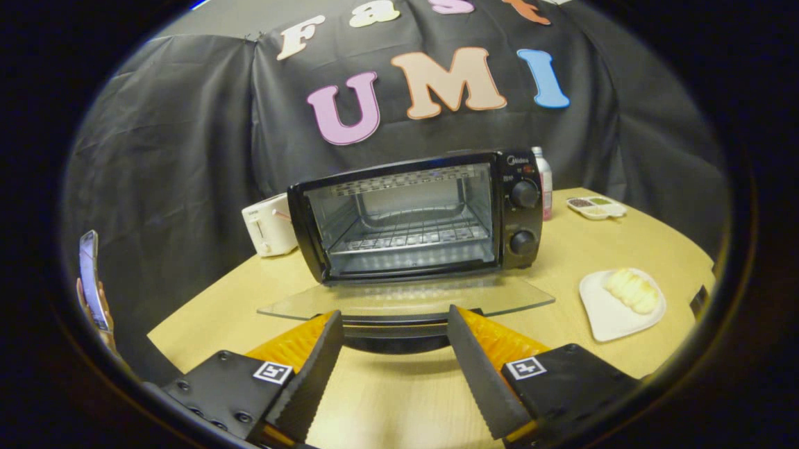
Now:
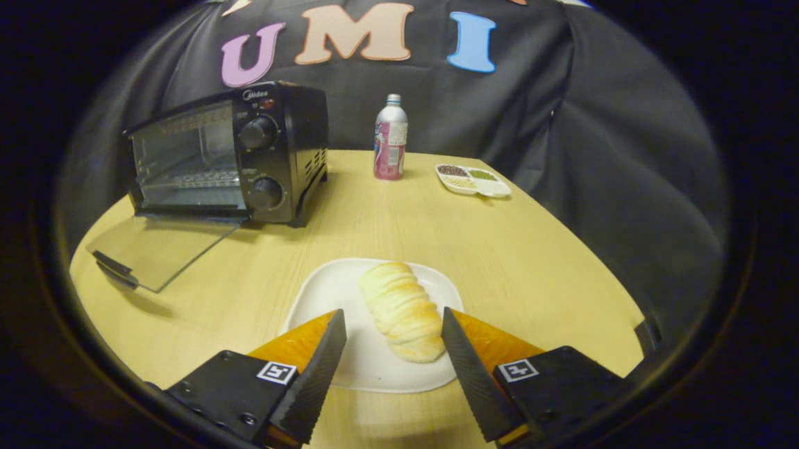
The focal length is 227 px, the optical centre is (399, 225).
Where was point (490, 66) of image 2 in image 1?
[566, 100]
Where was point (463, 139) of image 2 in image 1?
[567, 172]
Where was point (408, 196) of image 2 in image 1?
[572, 229]
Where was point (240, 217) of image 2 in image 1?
[487, 268]
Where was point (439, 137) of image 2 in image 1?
hidden
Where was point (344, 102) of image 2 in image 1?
hidden
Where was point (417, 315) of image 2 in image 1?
[643, 289]
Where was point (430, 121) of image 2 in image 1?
hidden
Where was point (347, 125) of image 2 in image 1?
hidden
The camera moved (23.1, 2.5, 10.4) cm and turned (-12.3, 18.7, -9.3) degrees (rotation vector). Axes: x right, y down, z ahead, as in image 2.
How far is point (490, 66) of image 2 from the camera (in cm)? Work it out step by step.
Same point in image 1: (566, 100)
Lens distortion: too large to triangulate
Depth ≈ 52.3 cm
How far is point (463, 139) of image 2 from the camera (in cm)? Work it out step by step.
Same point in image 1: (567, 172)
Lens distortion: too large to triangulate
Depth ≈ 70.0 cm
